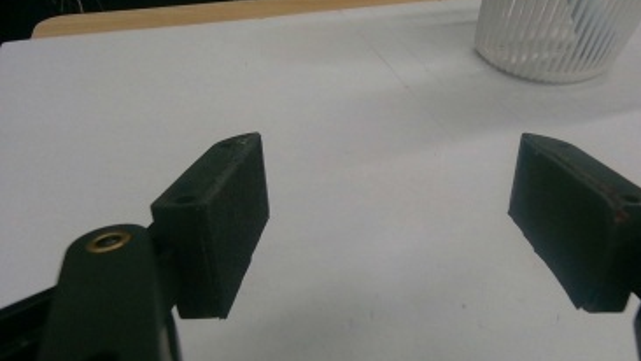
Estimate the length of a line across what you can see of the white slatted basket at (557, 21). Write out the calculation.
Real size ~ 12.1 cm
Opposite edges: (477, 28), (636, 28)
Apparent size = 636 - 477 = 159 px
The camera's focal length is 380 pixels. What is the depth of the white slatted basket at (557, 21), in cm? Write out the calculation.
Depth = focal length * real size / apparent size = 380 * 12.1 / 159 = 28.9 cm
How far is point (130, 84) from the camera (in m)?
0.271
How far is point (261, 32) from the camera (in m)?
0.341
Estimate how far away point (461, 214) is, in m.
0.209
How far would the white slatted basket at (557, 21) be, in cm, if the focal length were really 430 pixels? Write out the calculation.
Depth = focal length * real size / apparent size = 430 * 12.1 / 159 = 32.7 cm
